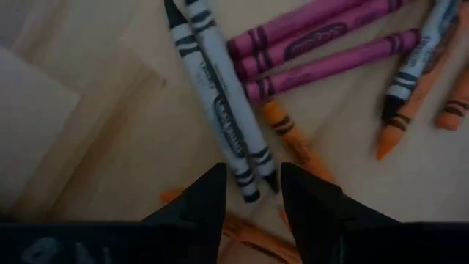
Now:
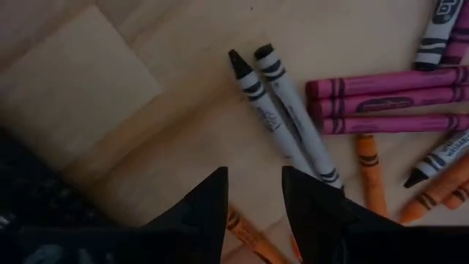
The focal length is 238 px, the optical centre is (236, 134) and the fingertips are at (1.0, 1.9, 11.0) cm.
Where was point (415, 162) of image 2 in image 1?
[384, 90]
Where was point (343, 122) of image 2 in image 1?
[269, 82]
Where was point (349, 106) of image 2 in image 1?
[276, 55]
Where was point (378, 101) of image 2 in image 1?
[306, 38]
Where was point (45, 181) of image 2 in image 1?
out of view
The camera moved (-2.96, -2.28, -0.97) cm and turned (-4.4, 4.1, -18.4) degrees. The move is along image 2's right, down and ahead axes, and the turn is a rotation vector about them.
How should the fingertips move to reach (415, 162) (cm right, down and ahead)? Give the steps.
In image 1: (384, 90)
Lens distortion: small
Without the rotation = (384, 90) rotated by (4.4, -4.1, 18.4) degrees = (372, 118)
Disparity in y = 118 − 162 = -44 px
Pixels from centre = 118 − 134 = -16 px
Depth = (focal length × move down − pixels from centre × move ahead) ÷ disparity = (238 × (-2.28) − (-16) × (-0.97)) ÷ (-44) = (-542.64 − 15.52) ÷ (-44) = -558.16 ÷ (-44) = 12.7 cm
Right of the camera = (x − centre x) × depth ÷ focal length = (415 − 236) × 12.7 ÷ 238 = 9.6 cm
Down from the camera = (y − centre y) × depth ÷ focal length = (162 − 134) × 12.7 ÷ 238 = 1.5 cm
Offset = (right, down, depth) − fingertips = (9.6, 1.5, 12.7) − (1.0, 1.9, 11.0) = (8.6, -0.4, 1.7) cm
Between the fingers? no
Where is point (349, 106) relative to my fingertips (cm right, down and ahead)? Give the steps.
In image 1: (276, 55)
Lens distortion: small
Without the rotation = (276, 55) rotated by (4.4, -4.1, 18.4) degrees = (286, 50)
Disparity in x = 286 − 349 = -63 px
Pixels from centre = 286 − 236 = 50 px
Depth = (focal length × move right − pixels from centre × move ahead) ÷ disparity = (238 × (-2.96) − 50 × (-0.97)) ÷ (-63) = (-704.48 − (-48.5)) ÷ (-63) = -655.98 ÷ (-63) = 10.4 cm
Right of the camera = (x − centre x) × depth ÷ focal length = (349 − 236) × 10.4 ÷ 238 = 4.9 cm
Down from the camera = (y − centre y) × depth ÷ focal length = (106 − 134) × 10.4 ÷ 238 = -1.2 cm
Offset = (right, down, depth) − fingertips = (4.9, -1.2, 10.4) − (1.0, 1.9, 11.0) = (3.9, -3.1, -0.6) cm
Between the fingers? no
